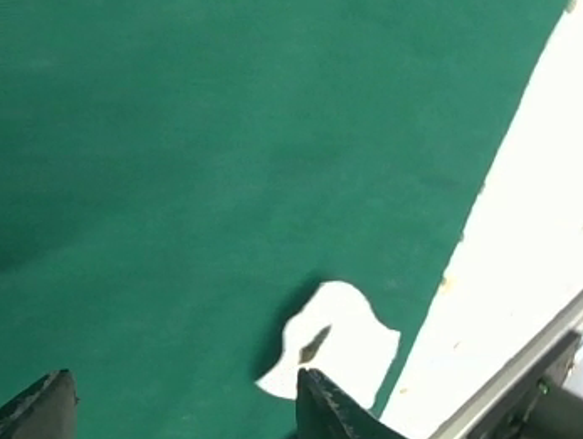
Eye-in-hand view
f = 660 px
What's the distance to the surface at (301, 211) from the camera position in centimetres? Number only. 24.0
How far does the surface at (34, 56) sit from the surface at (105, 433) in centimetres? Number only. 12.1
Work out how far the surface at (10, 226) is from the camera's viewpoint. Give it in centimetres. Number only. 15.1
What's the range from the camera to the surface at (105, 433) in centimetres? Number only. 20.3
Looking at this photo, what's the depth of the surface at (525, 64) in centimetres? Number only. 33.7
What's the range from the camera to the surface at (34, 56) in centimetres? Number only. 14.2
Can you tell how far the surface at (257, 357) is from the camera in centimetres? Number only. 25.4
How far does the surface at (523, 160) lie from the point of view of this shot in centimetres? Number only. 39.5
